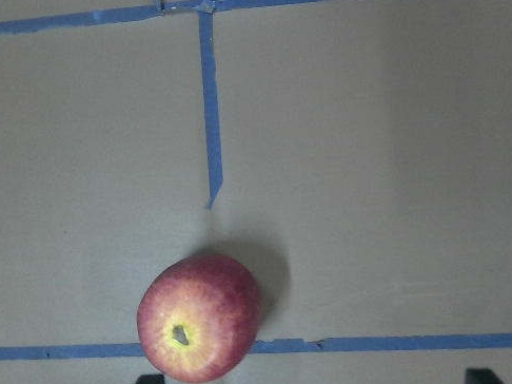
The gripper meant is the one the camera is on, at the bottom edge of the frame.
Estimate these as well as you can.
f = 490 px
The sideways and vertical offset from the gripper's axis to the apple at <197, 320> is 5.9 centimeters to the left and 2.5 centimeters down.
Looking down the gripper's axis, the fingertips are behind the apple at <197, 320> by 12.8 centimeters.
